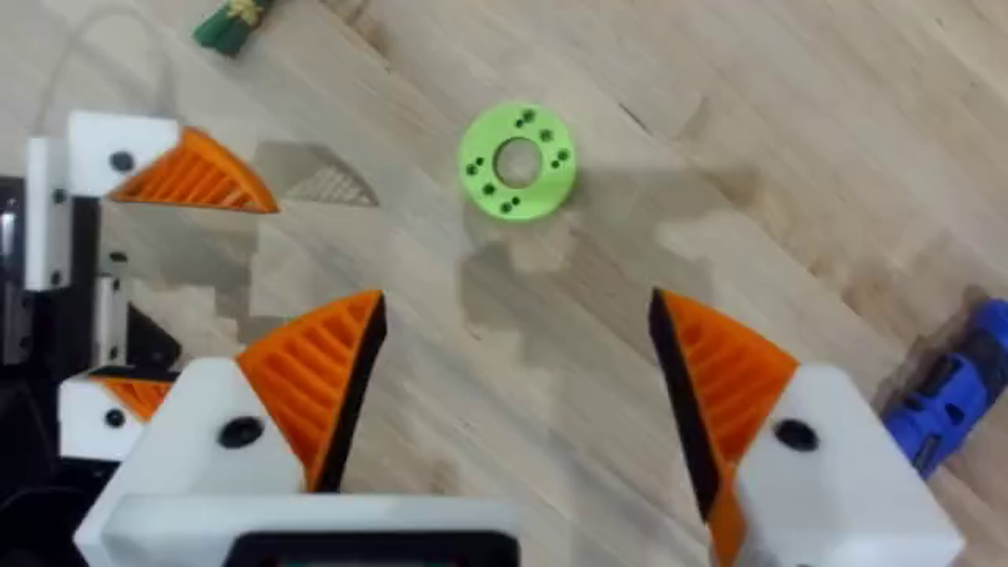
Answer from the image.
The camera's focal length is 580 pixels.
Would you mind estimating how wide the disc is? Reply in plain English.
Just about 8.6 centimetres.
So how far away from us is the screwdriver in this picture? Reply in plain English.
Depth: 42.3 centimetres.
